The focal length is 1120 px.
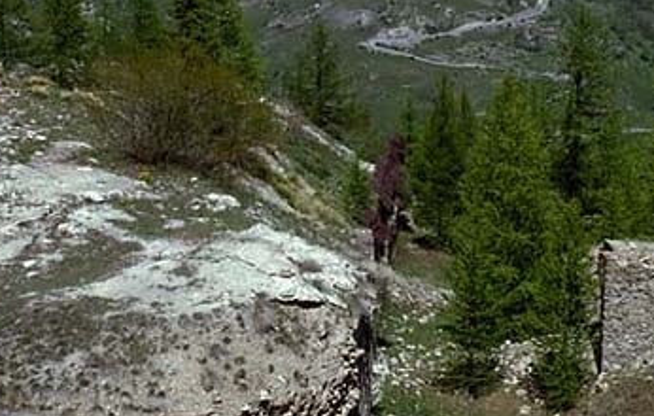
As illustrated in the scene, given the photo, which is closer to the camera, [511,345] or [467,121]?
[511,345]

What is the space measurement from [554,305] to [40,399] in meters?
11.4

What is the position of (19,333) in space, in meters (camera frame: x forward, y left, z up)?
(17.52, 4.78, -1.95)

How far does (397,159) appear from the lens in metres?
39.9

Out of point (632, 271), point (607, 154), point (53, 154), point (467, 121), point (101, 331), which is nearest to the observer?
point (101, 331)

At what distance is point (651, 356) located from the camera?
2235 centimetres

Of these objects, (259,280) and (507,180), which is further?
(507,180)

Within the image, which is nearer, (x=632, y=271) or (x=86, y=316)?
(x=86, y=316)

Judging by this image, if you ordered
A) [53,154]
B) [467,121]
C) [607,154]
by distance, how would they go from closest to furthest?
[53,154] < [607,154] < [467,121]

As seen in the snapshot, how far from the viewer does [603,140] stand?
3812 centimetres

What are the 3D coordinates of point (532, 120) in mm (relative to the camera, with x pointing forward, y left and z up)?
(32438, -5989, 2569)

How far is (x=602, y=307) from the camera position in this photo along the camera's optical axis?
22.7 m

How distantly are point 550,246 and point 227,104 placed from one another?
10.7 metres

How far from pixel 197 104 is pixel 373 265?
6.43 metres

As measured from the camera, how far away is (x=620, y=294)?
22409mm

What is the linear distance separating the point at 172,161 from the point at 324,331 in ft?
35.1

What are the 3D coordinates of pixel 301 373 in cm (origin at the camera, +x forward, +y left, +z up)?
(1808, 41, -265)

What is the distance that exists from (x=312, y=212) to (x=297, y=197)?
714 millimetres

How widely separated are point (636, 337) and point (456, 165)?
20.3 meters

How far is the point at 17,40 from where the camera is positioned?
157 ft

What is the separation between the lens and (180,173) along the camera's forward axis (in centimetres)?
2767

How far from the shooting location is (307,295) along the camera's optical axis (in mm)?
19015

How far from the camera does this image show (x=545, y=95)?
152 ft
